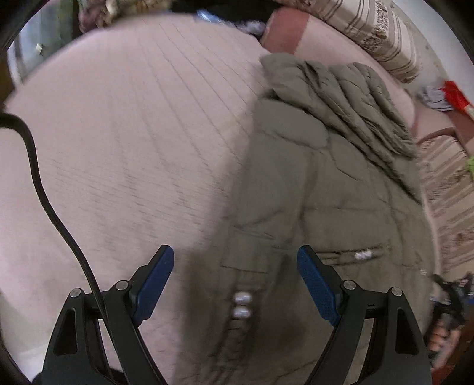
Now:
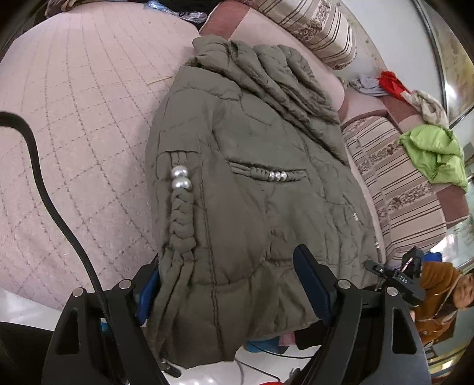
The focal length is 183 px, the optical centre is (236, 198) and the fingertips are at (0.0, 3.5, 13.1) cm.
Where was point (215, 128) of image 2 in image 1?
[305, 208]
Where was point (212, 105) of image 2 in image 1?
[304, 166]
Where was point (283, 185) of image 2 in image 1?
[365, 264]
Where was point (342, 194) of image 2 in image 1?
[415, 252]
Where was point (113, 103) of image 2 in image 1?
[176, 166]
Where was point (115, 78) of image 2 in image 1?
[173, 122]
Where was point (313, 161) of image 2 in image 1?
[395, 215]
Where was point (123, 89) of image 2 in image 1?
[186, 140]
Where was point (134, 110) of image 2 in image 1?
[205, 176]
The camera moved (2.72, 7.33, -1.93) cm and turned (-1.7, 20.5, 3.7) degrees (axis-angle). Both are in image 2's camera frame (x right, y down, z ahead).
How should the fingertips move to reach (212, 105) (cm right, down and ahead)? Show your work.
Match in image 1: (304, 166)
Lens distortion: too large to triangulate
Depth ~ 18.0 cm
Right of the camera ~ -2.6 cm
Down from the camera ~ -10.2 cm
Offset = (right, down, depth) - fingertips = (-2.6, -10.2, 18.0) - (0.0, 3.5, 13.1) = (-2.6, -13.7, 4.9) cm
Is that point where the fingertips would close? no
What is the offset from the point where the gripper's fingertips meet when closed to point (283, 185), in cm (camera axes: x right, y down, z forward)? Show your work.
Match in image 1: (365, 264)
Lens distortion: too large to triangulate
Depth ~ 20.0 cm
Right of the camera ~ 5.3 cm
Down from the camera ~ -1.4 cm
Offset = (right, down, depth) - fingertips = (5.3, -1.4, 20.0) - (0.0, 3.5, 13.1) = (5.3, -4.9, 6.9) cm
Is that point where the fingertips would close? no
